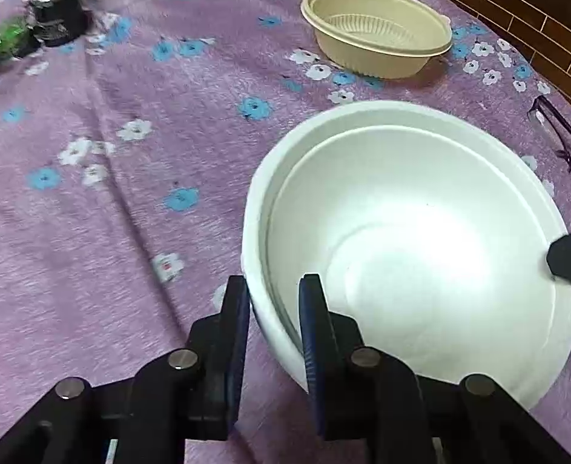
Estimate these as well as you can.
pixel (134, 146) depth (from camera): 0.24 meters
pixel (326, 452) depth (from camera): 0.15 meters
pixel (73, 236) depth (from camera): 0.20 meters
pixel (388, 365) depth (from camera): 0.08 meters
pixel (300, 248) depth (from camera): 0.17 meters
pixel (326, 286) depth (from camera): 0.18 meters
